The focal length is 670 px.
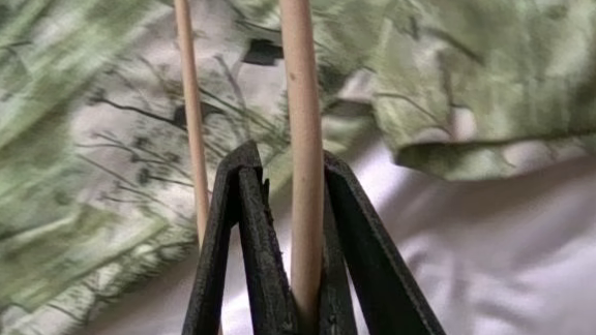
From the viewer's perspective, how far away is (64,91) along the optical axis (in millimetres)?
329

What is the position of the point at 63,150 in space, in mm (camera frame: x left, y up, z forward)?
(119, 9, 328)

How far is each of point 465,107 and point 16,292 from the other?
0.235m

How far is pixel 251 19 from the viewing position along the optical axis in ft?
1.039

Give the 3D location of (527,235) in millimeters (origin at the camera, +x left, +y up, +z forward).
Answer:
(-98, -30, 298)

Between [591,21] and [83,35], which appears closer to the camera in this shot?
[591,21]

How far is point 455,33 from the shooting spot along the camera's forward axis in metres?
0.300

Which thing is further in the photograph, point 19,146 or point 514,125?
point 19,146

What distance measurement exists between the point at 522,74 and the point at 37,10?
23.5cm

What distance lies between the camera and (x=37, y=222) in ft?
1.073

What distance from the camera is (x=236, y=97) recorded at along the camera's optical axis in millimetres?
322

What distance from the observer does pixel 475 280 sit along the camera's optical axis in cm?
29.9

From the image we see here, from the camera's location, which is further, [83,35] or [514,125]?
[83,35]

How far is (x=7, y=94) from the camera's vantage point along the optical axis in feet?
1.101

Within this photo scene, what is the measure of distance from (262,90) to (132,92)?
64 millimetres

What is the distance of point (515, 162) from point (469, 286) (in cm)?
5.7

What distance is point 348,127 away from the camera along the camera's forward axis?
0.306 meters

